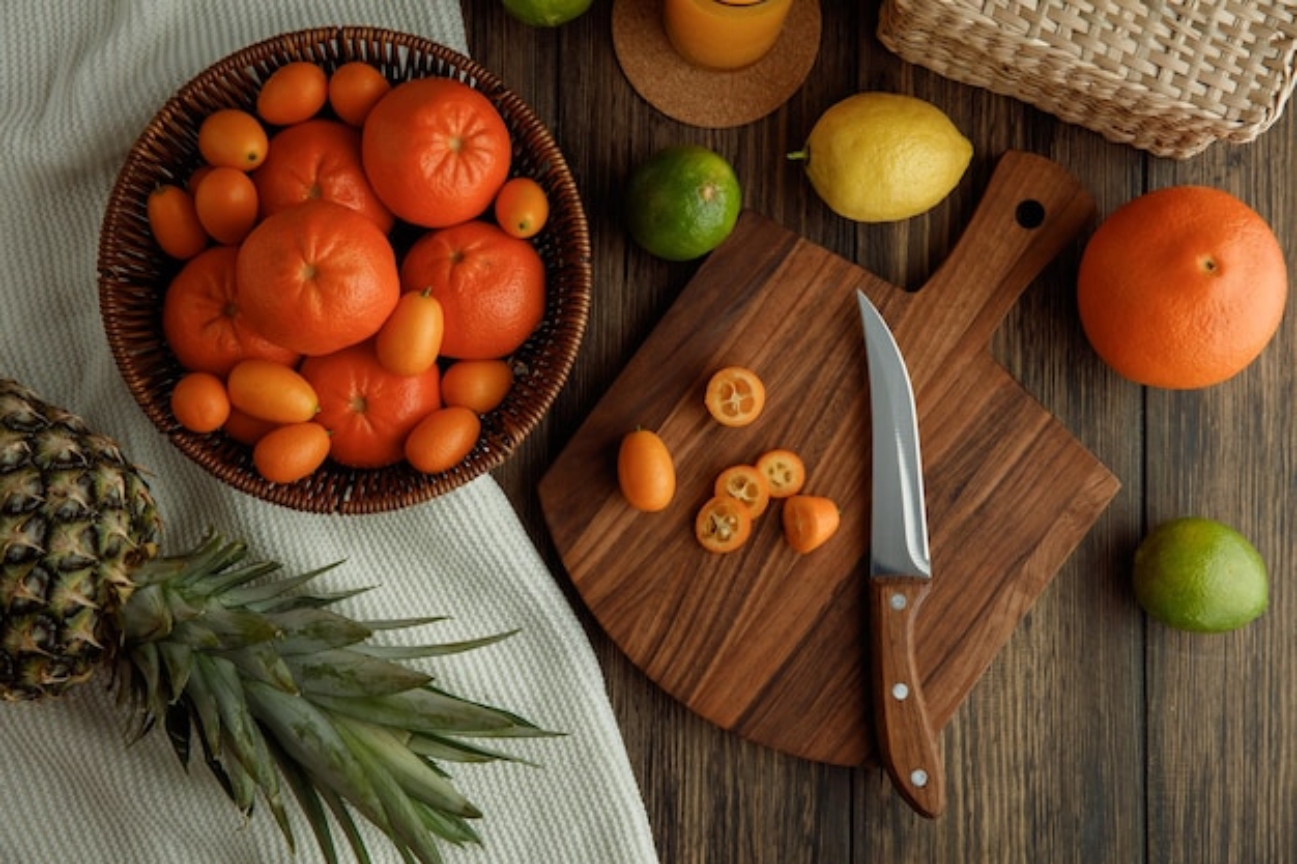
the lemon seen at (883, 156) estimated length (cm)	8.4
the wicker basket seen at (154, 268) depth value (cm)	82.9
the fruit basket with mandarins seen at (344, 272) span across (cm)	21.2
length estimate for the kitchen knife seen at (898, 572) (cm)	24.8
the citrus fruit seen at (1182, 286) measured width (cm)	9.6
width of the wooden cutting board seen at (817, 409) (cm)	22.3
